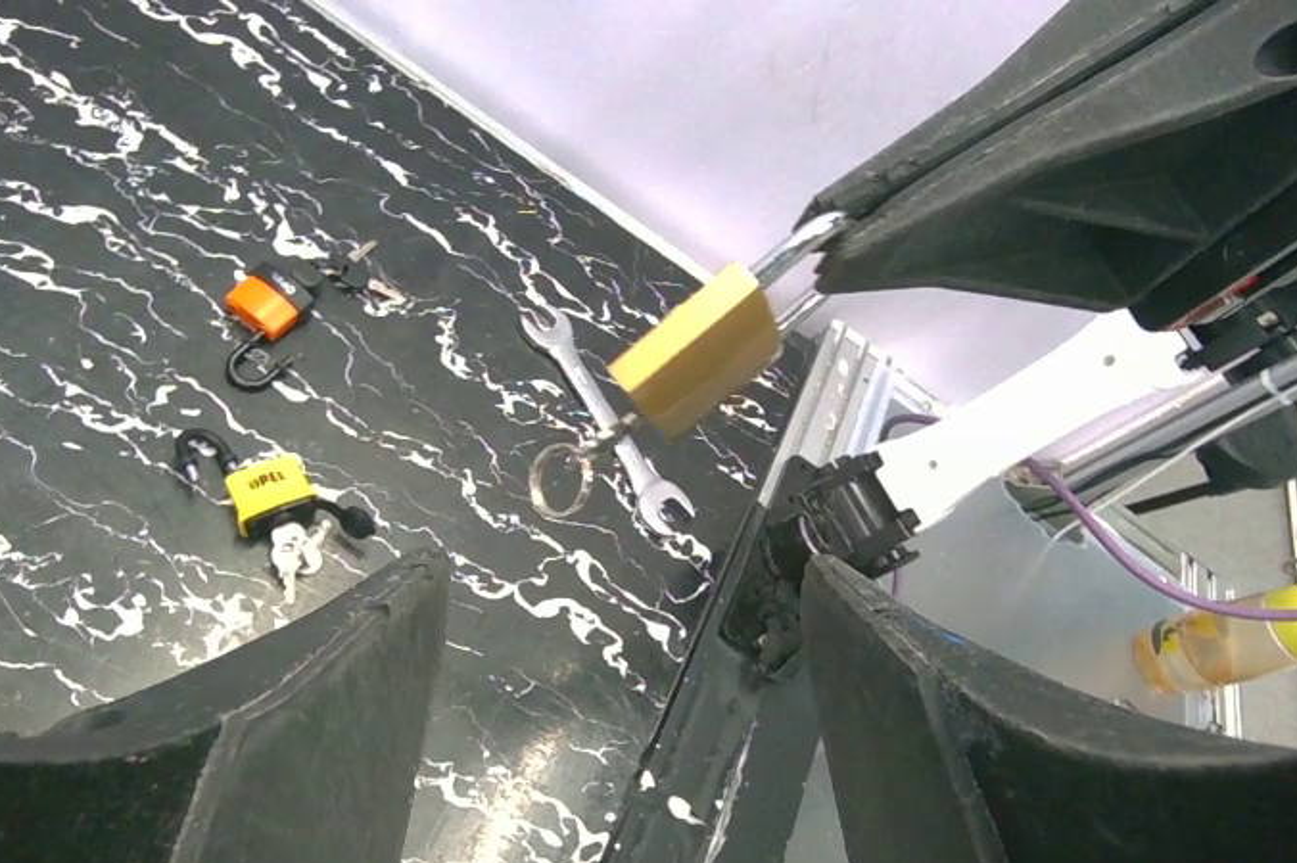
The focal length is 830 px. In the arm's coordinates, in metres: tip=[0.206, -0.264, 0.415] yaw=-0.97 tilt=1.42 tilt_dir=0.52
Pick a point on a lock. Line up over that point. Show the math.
Lock: at (707, 349)
Where the gripper would land: (310, 821)
Error right in the picture ≈ 0.009 m
Error up in the picture ≈ 0.038 m
Picture right, in the arm's axes = (cos(yaw), sin(yaw)) = (cos(-0.97), sin(-0.97)) = (0.565, -0.825)
Picture up, in the arm's axes = (-sin(yaw), cos(yaw)) = (0.825, 0.565)
Move = error right * picture right + error up * picture up = 0.009 * (0.565, -0.825) + 0.038 * (0.825, 0.565) = (0.036, 0.014) m
New position = tip + move = (0.206, -0.264) + (0.036, 0.014) = (0.242, -0.250) m
Length of the move = sqrt(0.036^2 + 0.014^2) = 0.039 m
Lined up to begin with (within 0.02 m)? 0.039 >= 0.02, so no
